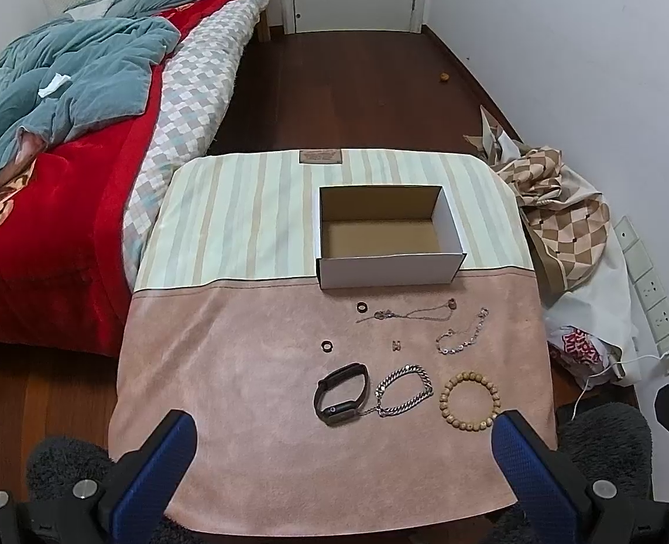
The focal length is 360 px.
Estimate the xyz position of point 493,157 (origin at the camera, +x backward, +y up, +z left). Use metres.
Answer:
(-1.002, 0.368, -0.490)

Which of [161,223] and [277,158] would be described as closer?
[161,223]

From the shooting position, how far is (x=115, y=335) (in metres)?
0.602

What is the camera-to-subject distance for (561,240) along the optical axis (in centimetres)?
82.5

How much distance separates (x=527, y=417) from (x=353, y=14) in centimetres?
253.4

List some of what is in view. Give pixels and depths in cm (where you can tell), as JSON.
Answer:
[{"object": "wooden bead bracelet", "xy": [470, 400]}, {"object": "black band", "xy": [342, 394]}, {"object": "necklace", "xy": [414, 313]}, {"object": "checkered cloth", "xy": [566, 226], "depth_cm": 82.9}, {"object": "empty white cardboard box", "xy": [449, 264], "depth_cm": 43.3}, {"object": "silver chain bracelet", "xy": [405, 390]}]

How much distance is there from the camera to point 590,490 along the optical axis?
0.189ft

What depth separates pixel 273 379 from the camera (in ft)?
1.327

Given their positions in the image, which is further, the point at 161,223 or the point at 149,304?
the point at 161,223

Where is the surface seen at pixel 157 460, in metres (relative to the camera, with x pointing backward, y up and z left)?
(-0.079, -0.050, 0.049)

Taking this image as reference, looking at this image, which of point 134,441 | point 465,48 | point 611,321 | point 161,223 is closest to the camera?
point 134,441

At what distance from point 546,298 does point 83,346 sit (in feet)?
3.773

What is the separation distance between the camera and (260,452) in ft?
1.168

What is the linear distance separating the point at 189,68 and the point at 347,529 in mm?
1048

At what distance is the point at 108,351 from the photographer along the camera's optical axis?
64.4 cm

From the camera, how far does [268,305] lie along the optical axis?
0.458m

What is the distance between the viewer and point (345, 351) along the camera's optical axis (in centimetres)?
42.5

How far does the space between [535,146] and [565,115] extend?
0.786 ft
